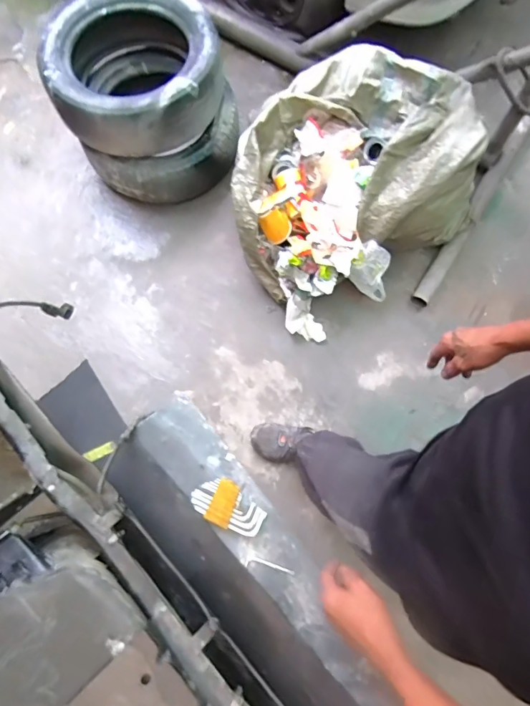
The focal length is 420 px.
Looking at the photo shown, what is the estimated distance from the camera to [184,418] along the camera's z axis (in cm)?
73.3

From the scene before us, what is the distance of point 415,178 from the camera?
1213 mm

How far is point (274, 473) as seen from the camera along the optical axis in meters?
1.299

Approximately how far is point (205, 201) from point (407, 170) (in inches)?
26.65

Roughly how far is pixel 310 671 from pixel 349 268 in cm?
101.6

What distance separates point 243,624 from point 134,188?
1.312 m

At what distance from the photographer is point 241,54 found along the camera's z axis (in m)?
1.710

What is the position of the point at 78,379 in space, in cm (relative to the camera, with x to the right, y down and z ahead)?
(-38.1, 5.3, 86.6)

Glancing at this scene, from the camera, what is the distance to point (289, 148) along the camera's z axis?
4.260 feet

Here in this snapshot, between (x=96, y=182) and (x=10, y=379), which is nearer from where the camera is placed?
(x=10, y=379)

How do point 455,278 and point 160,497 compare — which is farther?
point 455,278

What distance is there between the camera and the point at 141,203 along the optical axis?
1510 millimetres

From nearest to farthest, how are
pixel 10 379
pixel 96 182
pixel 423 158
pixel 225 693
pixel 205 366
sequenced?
pixel 225 693 → pixel 10 379 → pixel 423 158 → pixel 205 366 → pixel 96 182

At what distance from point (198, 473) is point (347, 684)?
0.389 metres

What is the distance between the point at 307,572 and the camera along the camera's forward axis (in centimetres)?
68.1

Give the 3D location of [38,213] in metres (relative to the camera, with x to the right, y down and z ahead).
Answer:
(-0.815, -0.501, 1.525)

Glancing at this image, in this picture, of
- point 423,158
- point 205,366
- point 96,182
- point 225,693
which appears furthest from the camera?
point 96,182

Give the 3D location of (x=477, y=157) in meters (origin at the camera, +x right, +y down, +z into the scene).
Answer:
(0.590, -0.542, 1.178)

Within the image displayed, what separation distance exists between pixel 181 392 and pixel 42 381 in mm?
430

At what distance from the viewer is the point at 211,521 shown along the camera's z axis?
0.686 meters

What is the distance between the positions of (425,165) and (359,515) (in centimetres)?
101.8

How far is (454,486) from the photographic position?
0.407 metres

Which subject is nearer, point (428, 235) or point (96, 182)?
point (428, 235)
